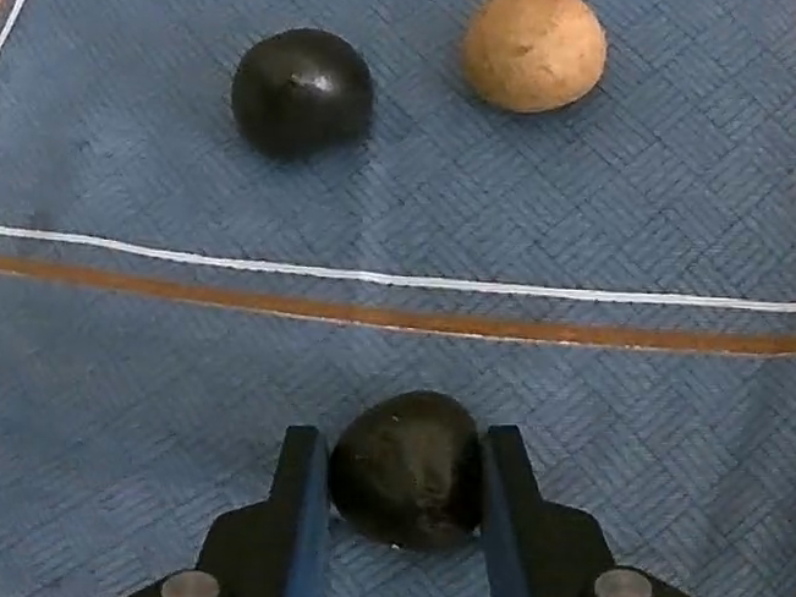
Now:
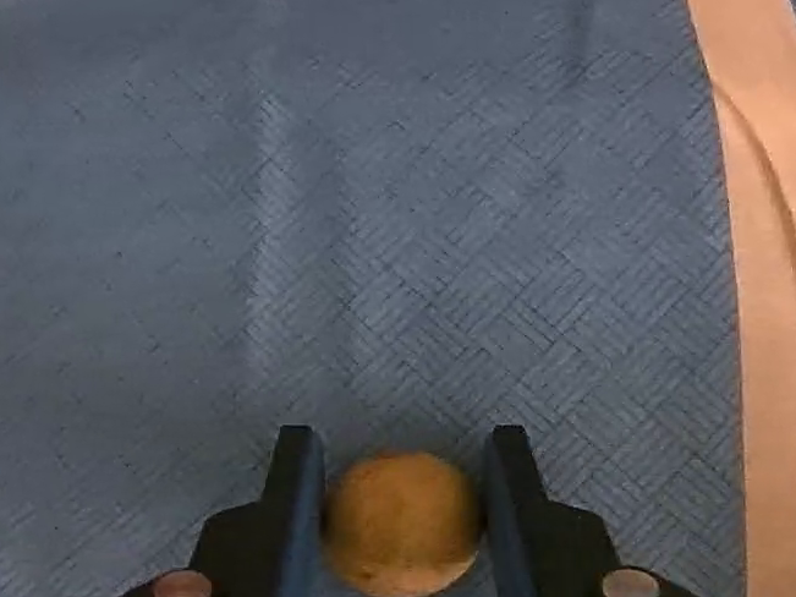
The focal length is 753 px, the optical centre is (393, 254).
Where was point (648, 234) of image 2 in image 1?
out of view
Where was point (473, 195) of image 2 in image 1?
out of view
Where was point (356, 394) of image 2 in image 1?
out of view
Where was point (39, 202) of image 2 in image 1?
out of view
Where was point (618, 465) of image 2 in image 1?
[702, 43]
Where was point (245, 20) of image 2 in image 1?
out of view
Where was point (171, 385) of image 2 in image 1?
out of view
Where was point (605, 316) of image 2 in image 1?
out of view
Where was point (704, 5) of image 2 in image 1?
out of view
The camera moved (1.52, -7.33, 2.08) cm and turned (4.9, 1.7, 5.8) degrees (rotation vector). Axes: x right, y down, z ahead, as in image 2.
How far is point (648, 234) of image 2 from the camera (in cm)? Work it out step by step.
Same point in image 1: out of view, so can't triangulate
Depth ≈ 13.4 cm
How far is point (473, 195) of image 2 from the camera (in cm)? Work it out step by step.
Same point in image 1: out of view, so can't triangulate
Depth ≈ 14.2 cm
